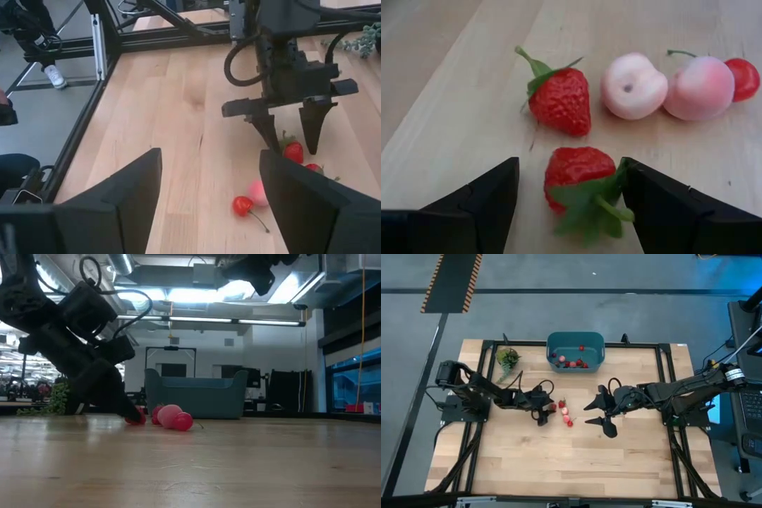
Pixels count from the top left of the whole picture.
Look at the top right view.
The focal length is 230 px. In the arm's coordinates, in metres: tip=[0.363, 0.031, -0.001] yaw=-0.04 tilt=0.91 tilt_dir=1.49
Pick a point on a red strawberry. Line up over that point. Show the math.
Red strawberry: pixel (577, 173)
Going straight down, the gripper lands at: (565, 169)
Error right in the image ≈ 0.002 m
Error up in the image ≈ -0.009 m
Image right, in the arm's axes = (cos(yaw), sin(yaw)) = (cos(-0.04), sin(-0.04)) = (0.999, -0.040)
Image up, in the arm's axes = (-sin(yaw), cos(yaw)) = (0.040, 0.999)
Move = error right × image right + error up × image up = 0.002 × (0.999, -0.040) + (-0.009) × (0.040, 0.999) = (0.002, -0.009) m
Goal = tip + move = (0.363, 0.031) + (0.002, -0.009) = (0.365, 0.022) m
Length of the move = √(0.002² + (-0.009)²) = 0.009 m
Lined up before the move (within 0.02 m)? 0.009 < 0.02, so yes
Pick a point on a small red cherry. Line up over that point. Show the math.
Small red cherry: pixel (742, 77)
Going straight down, the gripper lands at: (565, 169)
Error right in the image ≈ 0.098 m
Error up in the image ≈ 0.048 m
Image right, in the arm's axes = (cos(yaw), sin(yaw)) = (cos(-0.04), sin(-0.04)) = (0.999, -0.040)
Image up, in the arm's axes = (-sin(yaw), cos(yaw)) = (0.040, 0.999)
Move = error right × image right + error up × image up = 0.098 × (0.999, -0.040) + 0.048 × (0.040, 0.999) = (0.100, 0.044) m
Goal = tip + move = (0.363, 0.031) + (0.100, 0.044) = (0.463, 0.075) m
Length of the move = √(0.100² + 0.044²) = 0.109 m
Lined up before the move (within 0.02 m)? 0.109 ≥ 0.02, so no
